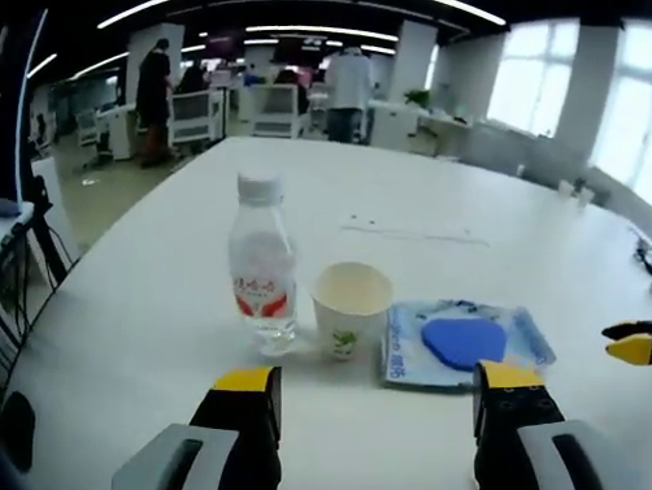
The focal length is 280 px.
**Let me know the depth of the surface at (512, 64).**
~279.1 centimeters

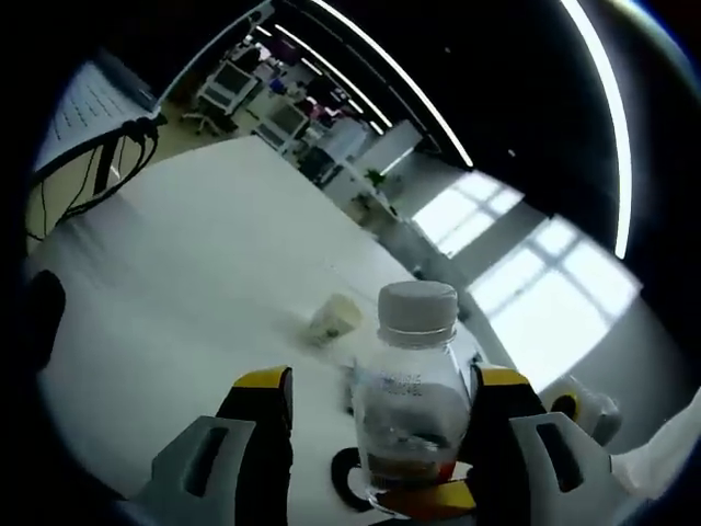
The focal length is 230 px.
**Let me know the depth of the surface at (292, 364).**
~30.7 centimeters

